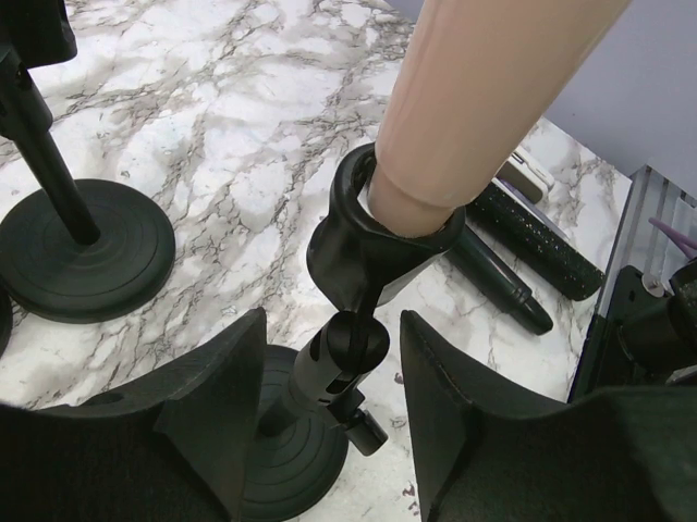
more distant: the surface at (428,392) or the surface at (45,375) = surface at (45,375)
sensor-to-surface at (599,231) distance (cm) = 50.8
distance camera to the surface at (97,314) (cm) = 28.1
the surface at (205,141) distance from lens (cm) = 38.6
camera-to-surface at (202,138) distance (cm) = 38.7
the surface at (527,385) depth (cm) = 37.3
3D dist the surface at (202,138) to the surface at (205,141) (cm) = 0.5
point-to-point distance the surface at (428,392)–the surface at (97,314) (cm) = 26.6
